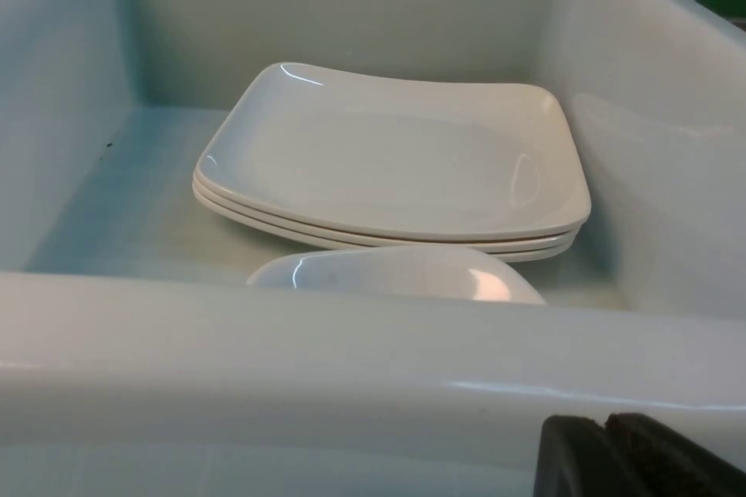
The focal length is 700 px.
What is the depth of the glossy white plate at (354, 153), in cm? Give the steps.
Actual size ≈ 23.1 cm
Opposite edges: (213, 138), (582, 172)
Size in the image = √((582 - 213)² + (172 - 138)²) = 371 px
Depth = focal length × actual size / size in the image = 700 × 23.1 / 371 = 43.6 cm
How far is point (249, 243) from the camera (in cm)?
41.9
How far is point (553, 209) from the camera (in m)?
0.40
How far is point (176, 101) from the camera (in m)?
0.59
